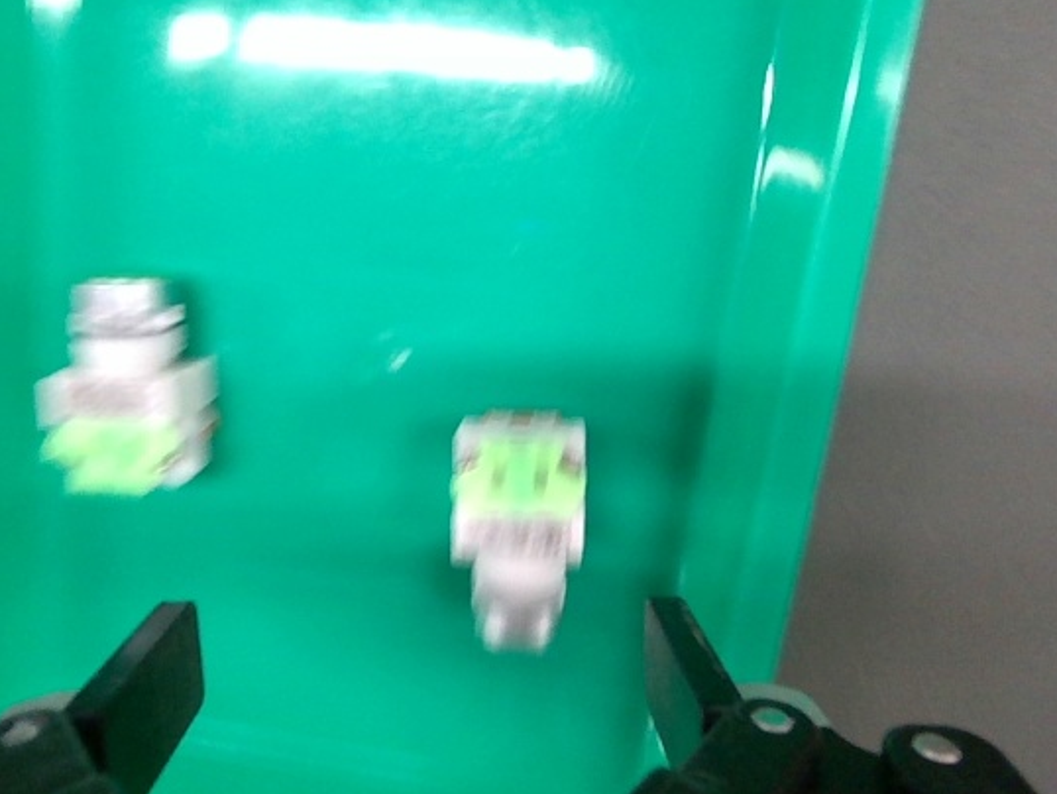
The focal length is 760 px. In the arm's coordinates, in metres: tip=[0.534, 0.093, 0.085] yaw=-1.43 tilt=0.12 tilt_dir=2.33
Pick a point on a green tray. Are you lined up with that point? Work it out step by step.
Green tray: pixel (543, 148)
Going straight down, the gripper lands at: (458, 546)
Error right in the picture ~ 0.024 m
Error up in the picture ~ 0.114 m
Picture right, in the arm's axes = (cos(yaw), sin(yaw)) = (cos(-1.43), sin(-1.43)) = (0.140, -0.990)
Picture up, in the arm's axes = (-sin(yaw), cos(yaw)) = (0.990, 0.140)
Move = error right * picture right + error up * picture up = 0.024 * (0.140, -0.990) + 0.114 * (0.990, 0.140) = (0.116, -0.008) m
Goal = tip + move = (0.534, 0.093) + (0.116, -0.008) = (0.650, 0.085) m
Length of the move = sqrt(0.116**2 + (-0.008)**2) = 0.116 m
Lined up (within 0.02 m)? 0.116 >= 0.02, so no
